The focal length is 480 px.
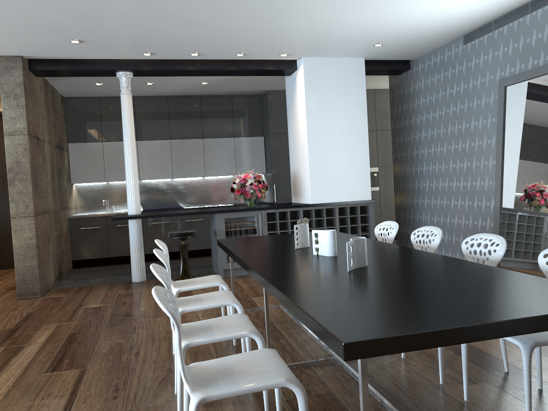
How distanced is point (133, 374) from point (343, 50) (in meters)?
4.97

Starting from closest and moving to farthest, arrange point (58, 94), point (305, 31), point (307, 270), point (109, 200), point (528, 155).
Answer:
point (307, 270)
point (528, 155)
point (305, 31)
point (58, 94)
point (109, 200)

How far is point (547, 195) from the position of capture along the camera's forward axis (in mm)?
4831

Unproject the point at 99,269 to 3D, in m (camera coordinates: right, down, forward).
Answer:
(-2.92, 1.07, 8.12)

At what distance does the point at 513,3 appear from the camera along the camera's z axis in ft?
16.7

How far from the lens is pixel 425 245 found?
3.83 meters

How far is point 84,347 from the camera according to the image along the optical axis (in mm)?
3975

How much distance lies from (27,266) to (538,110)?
614 cm

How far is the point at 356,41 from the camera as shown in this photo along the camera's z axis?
617 cm

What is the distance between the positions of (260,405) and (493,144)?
4.44m

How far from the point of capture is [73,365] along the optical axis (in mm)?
3563

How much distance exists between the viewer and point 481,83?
590 cm

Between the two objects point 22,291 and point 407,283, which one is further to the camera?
point 22,291

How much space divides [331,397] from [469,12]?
4460 mm

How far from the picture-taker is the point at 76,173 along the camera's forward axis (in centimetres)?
865

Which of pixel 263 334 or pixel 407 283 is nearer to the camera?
pixel 407 283

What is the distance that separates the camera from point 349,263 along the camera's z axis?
107 inches

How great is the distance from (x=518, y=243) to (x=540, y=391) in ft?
9.25

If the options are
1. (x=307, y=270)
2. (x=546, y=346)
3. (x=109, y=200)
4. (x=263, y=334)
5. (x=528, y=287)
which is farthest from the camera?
(x=109, y=200)

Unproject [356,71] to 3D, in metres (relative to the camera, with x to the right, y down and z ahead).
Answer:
(1.19, -1.93, 6.97)

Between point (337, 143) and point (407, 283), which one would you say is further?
point (337, 143)

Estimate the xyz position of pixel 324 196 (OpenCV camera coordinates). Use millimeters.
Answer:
(718, -128, 6915)

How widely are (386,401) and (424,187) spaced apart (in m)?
5.12
